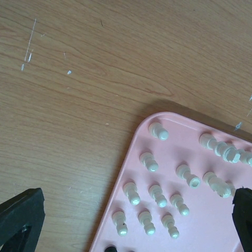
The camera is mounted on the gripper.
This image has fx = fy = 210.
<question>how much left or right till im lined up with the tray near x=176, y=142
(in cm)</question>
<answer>Right: 4 centimetres.</answer>
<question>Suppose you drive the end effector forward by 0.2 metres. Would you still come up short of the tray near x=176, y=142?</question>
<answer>No.</answer>
